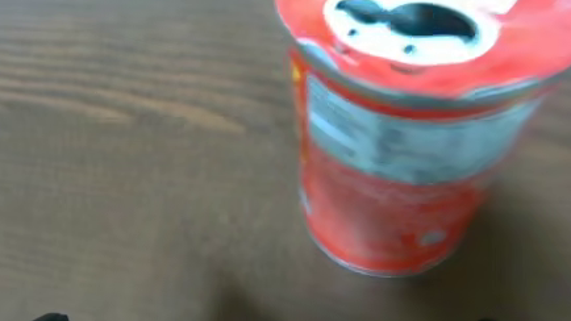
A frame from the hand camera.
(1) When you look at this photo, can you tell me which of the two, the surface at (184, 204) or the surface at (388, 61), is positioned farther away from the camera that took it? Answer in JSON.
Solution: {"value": "surface at (184, 204)"}
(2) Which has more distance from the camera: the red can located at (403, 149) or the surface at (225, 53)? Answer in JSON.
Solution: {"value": "surface at (225, 53)"}
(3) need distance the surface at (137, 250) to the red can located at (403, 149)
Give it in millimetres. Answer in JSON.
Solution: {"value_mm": 125}
